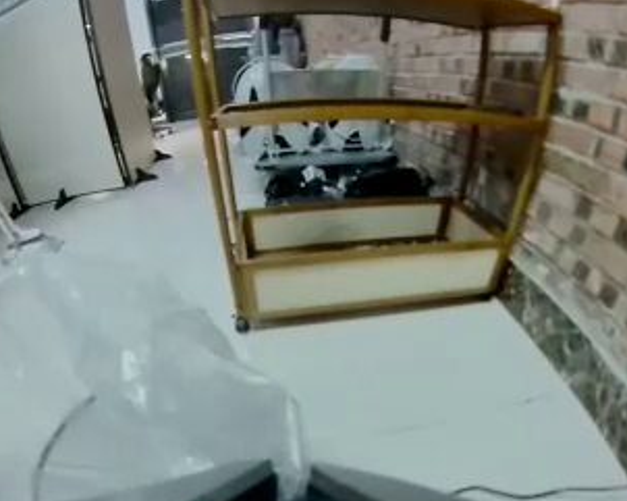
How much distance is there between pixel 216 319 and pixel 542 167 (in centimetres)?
83.7

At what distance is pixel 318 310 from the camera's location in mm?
686

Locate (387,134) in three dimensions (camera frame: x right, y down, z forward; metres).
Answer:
(0.333, -0.531, 1.421)

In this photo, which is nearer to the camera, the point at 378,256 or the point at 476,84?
the point at 378,256

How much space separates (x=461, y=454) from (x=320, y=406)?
0.26m

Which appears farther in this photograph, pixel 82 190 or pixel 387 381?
pixel 82 190

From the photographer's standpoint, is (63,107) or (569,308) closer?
(569,308)

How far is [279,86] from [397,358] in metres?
1.11

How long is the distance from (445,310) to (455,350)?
0.13 meters

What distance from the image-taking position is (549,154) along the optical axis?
61.3 cm

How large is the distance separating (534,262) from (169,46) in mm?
5476

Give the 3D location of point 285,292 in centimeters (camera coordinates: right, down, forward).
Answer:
(-5.8, 8.5, 64.9)

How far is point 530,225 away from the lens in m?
0.69

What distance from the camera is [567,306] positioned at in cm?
56.8

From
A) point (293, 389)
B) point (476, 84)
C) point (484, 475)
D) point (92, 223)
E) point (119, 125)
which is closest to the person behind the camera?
point (484, 475)

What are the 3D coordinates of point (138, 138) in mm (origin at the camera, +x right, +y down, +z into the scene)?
(-1220, -841, 2045)

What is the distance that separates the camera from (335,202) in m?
0.88

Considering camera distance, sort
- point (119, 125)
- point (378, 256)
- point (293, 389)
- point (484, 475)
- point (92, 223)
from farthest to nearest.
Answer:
point (119, 125) > point (92, 223) > point (378, 256) > point (293, 389) > point (484, 475)

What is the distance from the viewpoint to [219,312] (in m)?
0.76

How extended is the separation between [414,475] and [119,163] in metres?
2.12

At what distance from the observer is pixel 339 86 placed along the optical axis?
1.27 meters

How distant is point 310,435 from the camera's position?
0.47 meters

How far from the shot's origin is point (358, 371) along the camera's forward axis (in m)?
0.59
